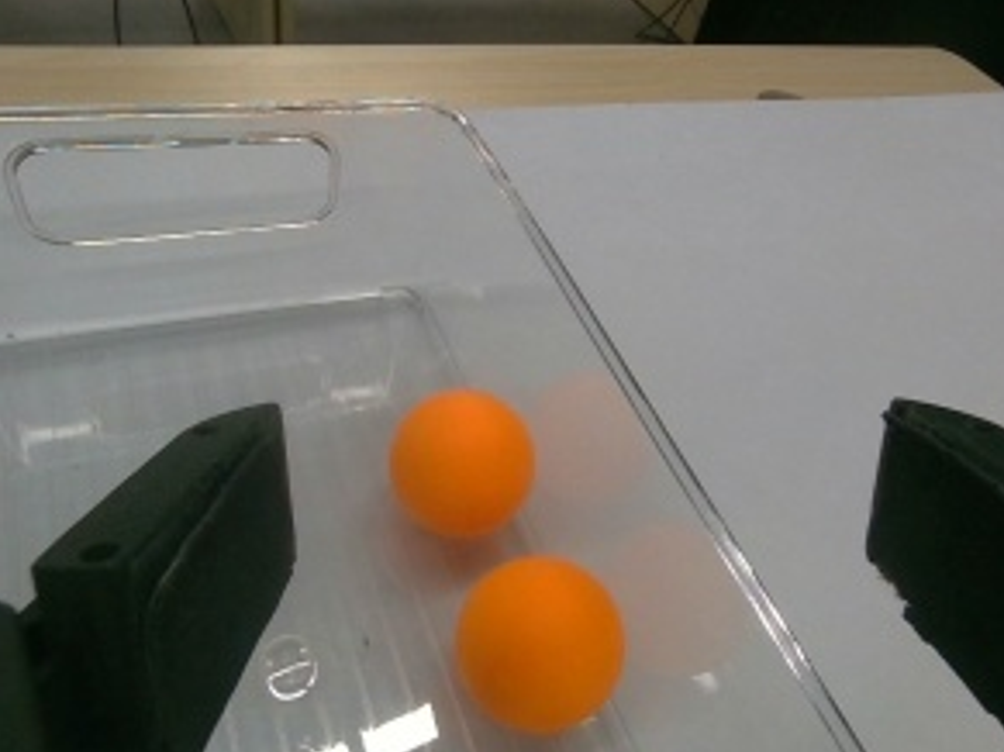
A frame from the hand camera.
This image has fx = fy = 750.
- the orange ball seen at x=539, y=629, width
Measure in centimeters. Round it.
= 4
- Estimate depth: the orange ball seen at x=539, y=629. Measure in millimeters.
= 166
